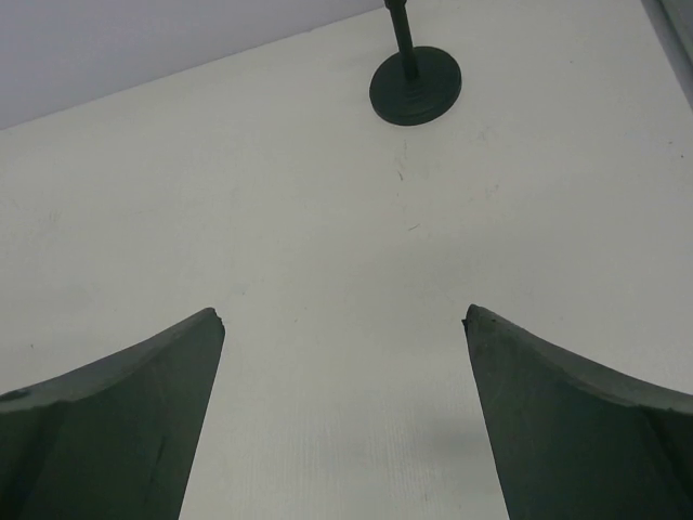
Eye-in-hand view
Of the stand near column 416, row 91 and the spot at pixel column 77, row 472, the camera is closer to the spot at pixel column 77, row 472.
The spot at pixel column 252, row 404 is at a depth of 43.0cm.
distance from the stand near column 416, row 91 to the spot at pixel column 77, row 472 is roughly 51.1cm
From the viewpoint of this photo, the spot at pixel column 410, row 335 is 40.7cm away.
